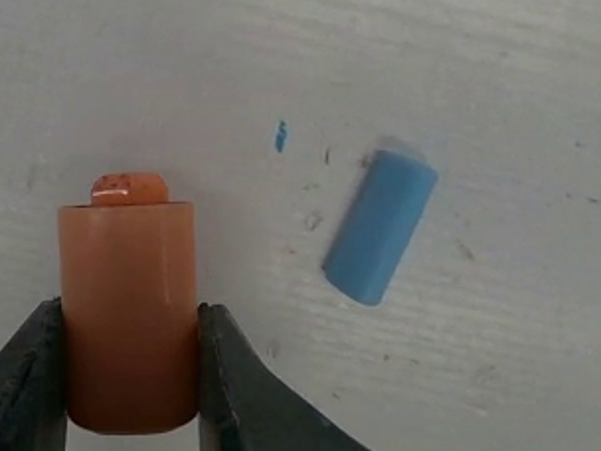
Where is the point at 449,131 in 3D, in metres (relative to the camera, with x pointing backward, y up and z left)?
(-0.165, 0.020, -0.030)

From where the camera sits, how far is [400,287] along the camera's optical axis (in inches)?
6.80

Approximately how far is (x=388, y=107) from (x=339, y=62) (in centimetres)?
1.4

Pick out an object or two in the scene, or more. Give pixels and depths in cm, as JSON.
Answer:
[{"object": "orange pen cap", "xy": [127, 273], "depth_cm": 12.8}, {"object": "loose blue pen cap", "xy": [380, 226], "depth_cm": 16.0}]

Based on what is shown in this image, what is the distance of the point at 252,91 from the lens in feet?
0.511

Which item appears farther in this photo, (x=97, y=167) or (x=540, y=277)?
(x=540, y=277)

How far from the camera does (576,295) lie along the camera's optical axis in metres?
0.180

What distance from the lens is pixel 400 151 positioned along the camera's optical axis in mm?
164

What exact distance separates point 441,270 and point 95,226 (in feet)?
0.262

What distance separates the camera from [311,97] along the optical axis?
158 millimetres

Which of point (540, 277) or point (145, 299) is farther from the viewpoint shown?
point (540, 277)

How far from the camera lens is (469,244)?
0.566 ft

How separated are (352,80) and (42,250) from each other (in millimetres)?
73

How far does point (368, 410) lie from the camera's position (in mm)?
180

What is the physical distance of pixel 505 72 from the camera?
0.163m

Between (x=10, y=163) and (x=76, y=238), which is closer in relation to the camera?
(x=76, y=238)

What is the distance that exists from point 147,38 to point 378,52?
4.7cm

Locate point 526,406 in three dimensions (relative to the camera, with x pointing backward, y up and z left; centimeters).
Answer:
(-18.6, -4.1, -5.0)
